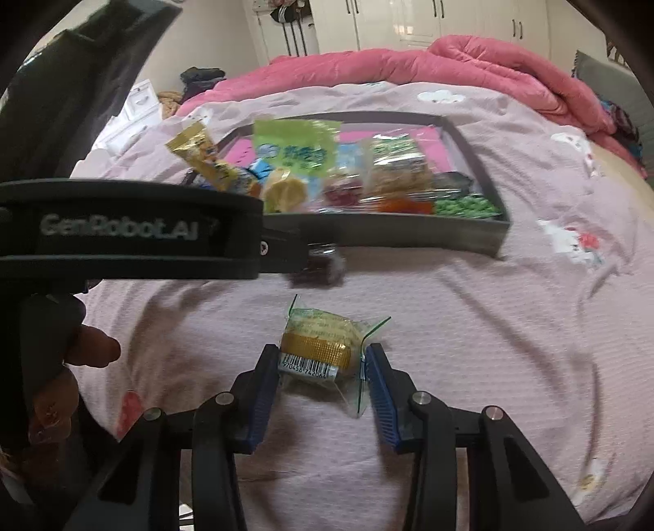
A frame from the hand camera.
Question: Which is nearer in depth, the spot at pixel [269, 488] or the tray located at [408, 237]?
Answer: The spot at pixel [269, 488] is nearer the lens.

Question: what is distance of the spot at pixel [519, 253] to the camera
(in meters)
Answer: Roughly 0.14 m from the viewpoint.

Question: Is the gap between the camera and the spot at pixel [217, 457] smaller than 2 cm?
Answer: no

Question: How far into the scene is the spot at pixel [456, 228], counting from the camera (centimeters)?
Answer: Depth: 14 cm.

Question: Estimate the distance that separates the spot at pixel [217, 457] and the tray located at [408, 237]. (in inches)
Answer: 6 in

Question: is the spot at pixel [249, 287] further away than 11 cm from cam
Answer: yes

